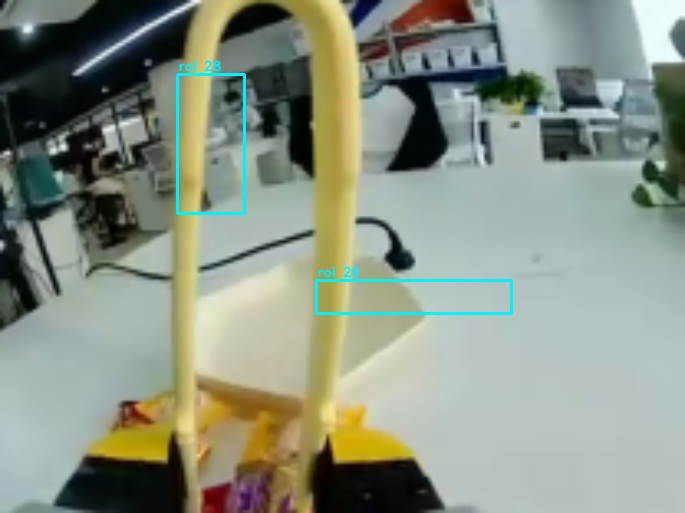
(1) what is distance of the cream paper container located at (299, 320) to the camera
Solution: 34.7 cm.
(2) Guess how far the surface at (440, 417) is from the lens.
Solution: 22.0 cm.
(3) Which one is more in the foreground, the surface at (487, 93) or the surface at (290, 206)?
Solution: The surface at (290, 206).
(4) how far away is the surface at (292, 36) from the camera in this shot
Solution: 457.4 cm.
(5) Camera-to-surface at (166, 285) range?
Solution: 48.5 cm.
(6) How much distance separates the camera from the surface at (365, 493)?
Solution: 6.8 cm.
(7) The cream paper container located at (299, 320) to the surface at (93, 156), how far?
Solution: 483.1 cm.
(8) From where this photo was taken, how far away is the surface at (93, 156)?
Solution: 386.1 cm.
